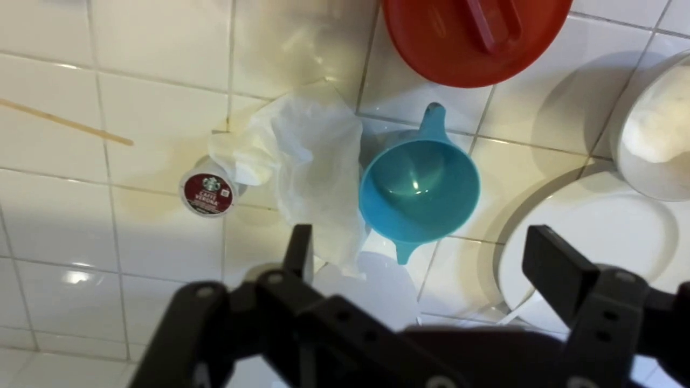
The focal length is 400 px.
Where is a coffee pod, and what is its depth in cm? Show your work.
Position in the image: (208, 194)
Edges: (188, 171), (227, 210)
Span in the image = √((227 - 188)² + (210 - 171)²) = 55 px
Physical span ≈ 4.6 cm
Depth = focal length · physical span / span in the image = 400 · 4.6 / 55 = 33.5 cm
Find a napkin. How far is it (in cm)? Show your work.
Position in the image: (323, 157)
Edges: (281, 213), (360, 119)
Span in the image = √((360 - 281)² + (213 - 119)²) = 123 px
Physical span ≈ 12.3 cm
Depth = focal length · physical span / span in the image = 400 · 12.3 / 123 = 40.0 cm
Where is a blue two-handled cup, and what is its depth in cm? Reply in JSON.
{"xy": [420, 205], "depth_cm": 37.2}
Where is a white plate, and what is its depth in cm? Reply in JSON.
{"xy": [599, 231], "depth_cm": 40.0}
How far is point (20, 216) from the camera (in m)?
0.399
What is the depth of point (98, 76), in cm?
33.6
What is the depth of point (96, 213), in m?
0.397
